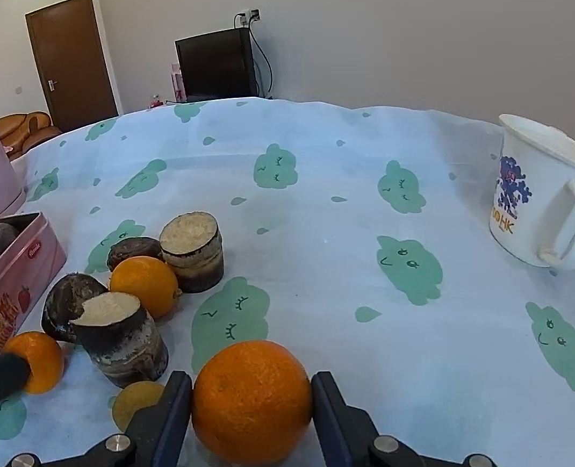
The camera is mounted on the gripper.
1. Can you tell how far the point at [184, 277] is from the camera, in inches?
Close to 7.3 inches.
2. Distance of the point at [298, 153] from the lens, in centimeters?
It's roughly 33.0 centimeters from the lens.
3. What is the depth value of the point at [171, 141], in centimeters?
35.7 centimeters, roughly.
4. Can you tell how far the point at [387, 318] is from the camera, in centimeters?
Maybe 17.0 centimeters.
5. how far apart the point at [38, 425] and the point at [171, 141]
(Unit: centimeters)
roughly 32.0 centimeters
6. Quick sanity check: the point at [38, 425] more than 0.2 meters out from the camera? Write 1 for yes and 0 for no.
0
